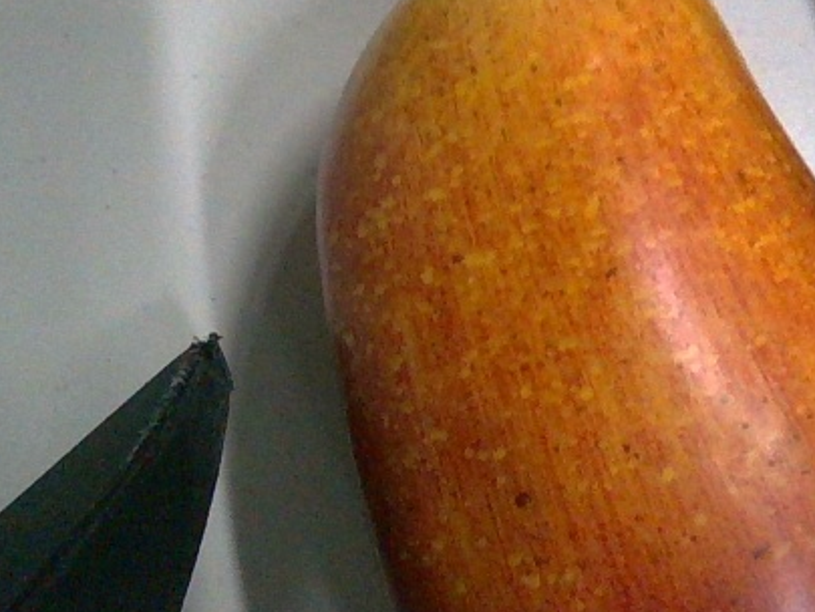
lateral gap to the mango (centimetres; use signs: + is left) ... -0.2
